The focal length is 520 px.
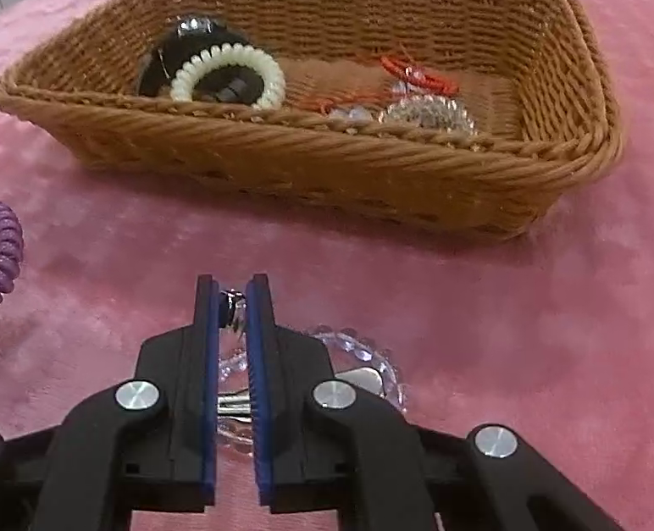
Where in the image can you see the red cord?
[418,76]

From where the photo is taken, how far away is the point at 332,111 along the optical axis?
261 millimetres

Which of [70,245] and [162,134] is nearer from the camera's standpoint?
[162,134]

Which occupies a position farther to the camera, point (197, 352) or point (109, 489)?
point (197, 352)

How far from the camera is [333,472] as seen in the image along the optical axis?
0.070 m

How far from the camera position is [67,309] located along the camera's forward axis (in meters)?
0.190

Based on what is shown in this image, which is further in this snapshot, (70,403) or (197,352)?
(70,403)

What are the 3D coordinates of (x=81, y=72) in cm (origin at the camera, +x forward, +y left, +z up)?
(26.2, 14.1, 10.9)

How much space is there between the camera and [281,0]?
30.8 cm

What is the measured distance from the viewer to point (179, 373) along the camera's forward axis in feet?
0.274

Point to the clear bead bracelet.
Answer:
[363,356]

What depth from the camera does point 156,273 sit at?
0.203m

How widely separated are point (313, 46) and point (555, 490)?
30.5cm

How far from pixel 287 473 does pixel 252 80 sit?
0.674 ft

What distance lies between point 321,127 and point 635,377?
141 mm

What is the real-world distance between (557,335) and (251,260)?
0.121 m

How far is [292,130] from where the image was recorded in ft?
0.542

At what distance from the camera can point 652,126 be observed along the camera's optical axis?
0.256 m

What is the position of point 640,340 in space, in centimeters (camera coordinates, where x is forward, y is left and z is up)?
(16.7, -11.6, -3.3)
